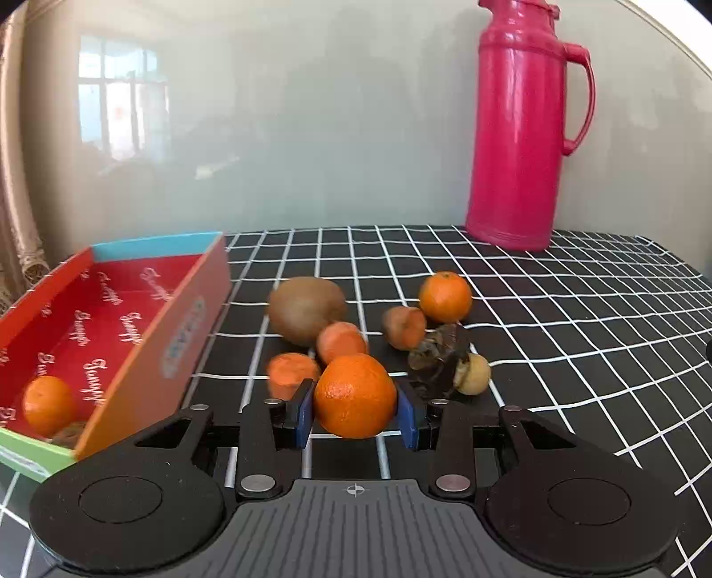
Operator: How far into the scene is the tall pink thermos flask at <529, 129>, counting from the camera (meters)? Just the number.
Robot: 0.330
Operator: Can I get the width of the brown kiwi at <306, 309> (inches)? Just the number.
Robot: 2.0
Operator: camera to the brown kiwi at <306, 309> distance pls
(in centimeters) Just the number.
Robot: 21.0
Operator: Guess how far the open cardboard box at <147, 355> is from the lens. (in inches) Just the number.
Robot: 5.6
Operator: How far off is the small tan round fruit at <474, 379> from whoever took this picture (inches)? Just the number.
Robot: 7.1
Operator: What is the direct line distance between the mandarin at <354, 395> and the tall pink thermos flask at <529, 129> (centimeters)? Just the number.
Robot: 39.5
